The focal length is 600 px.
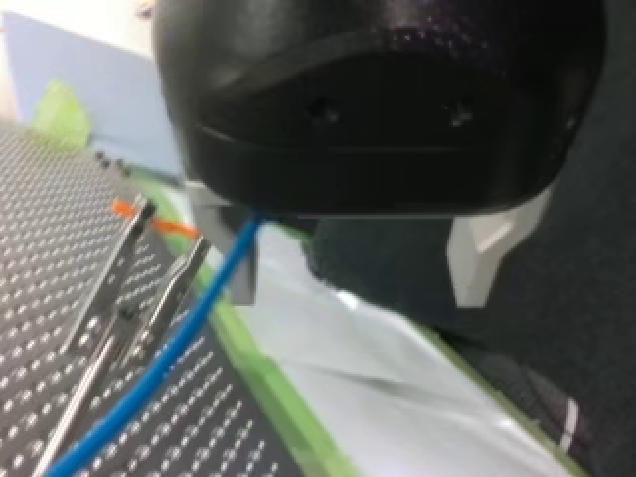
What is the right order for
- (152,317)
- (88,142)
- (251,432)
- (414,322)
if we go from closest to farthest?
(152,317)
(251,432)
(88,142)
(414,322)

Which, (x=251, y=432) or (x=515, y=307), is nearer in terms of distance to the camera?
(x=251, y=432)

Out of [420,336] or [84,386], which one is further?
[420,336]

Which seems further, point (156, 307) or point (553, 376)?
point (553, 376)

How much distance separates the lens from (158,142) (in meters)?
0.963

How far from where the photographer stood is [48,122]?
2.698ft

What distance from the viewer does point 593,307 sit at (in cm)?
79.5

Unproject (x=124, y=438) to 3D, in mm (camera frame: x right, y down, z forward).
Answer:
(-110, 114, 340)

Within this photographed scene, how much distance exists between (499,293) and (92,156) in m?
0.597

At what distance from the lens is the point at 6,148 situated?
2.189 feet

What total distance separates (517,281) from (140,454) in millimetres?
652

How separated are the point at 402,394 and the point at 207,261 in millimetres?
254

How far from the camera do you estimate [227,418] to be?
16.17 inches

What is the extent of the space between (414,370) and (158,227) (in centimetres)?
33.9

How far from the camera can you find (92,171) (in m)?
0.739

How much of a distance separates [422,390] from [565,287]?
0.298 m

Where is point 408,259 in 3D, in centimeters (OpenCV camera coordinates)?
(13.4, 3.1, 89.6)

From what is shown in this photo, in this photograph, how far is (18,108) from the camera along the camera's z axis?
0.803 metres

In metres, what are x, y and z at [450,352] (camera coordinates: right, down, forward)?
(0.190, 0.164, 0.865)

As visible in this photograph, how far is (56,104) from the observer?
830 mm

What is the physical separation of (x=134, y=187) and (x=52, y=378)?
0.445 metres

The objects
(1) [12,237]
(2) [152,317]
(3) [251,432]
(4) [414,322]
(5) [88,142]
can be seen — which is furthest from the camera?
(4) [414,322]

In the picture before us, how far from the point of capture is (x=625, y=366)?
2.452ft
